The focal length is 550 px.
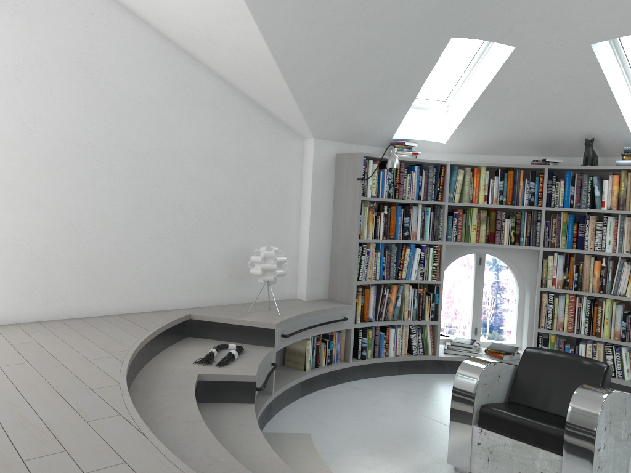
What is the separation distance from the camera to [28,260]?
11.8 ft

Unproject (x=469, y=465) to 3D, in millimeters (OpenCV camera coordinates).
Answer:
(911, 1452, 3225)

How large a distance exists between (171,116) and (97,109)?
56 cm

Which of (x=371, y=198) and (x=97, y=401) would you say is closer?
(x=97, y=401)

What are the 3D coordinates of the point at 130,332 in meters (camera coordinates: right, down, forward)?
(-1.18, 0.72, 3.48)

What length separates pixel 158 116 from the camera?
4.10m

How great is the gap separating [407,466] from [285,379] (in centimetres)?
129

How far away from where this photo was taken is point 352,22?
3.75 m

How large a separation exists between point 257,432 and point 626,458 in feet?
7.05

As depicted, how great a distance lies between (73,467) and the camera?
1.73 m

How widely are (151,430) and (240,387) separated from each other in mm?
893

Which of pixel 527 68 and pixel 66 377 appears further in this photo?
pixel 527 68

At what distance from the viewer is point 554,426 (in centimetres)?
294

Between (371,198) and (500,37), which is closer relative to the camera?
(500,37)

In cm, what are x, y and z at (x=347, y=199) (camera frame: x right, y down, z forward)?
(29, -18, 496)

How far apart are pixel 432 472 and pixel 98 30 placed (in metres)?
3.62

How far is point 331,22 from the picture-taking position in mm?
3686

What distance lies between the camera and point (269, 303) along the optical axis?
14.6ft

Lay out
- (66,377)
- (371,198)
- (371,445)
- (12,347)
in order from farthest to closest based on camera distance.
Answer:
(371,198) > (371,445) > (12,347) > (66,377)

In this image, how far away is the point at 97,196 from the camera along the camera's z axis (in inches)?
151

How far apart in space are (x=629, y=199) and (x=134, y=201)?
417 cm

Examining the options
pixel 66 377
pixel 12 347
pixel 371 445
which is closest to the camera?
pixel 66 377

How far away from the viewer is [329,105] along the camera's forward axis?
4547 millimetres
